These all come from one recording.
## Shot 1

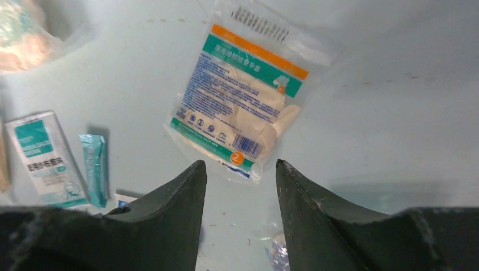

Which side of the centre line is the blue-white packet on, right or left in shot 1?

Left

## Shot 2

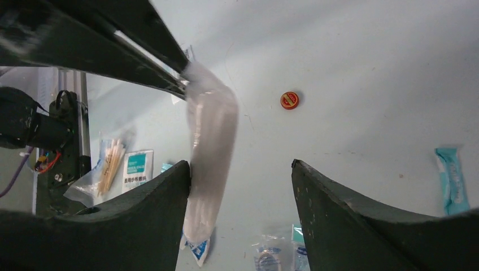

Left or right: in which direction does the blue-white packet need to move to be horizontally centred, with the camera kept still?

Left

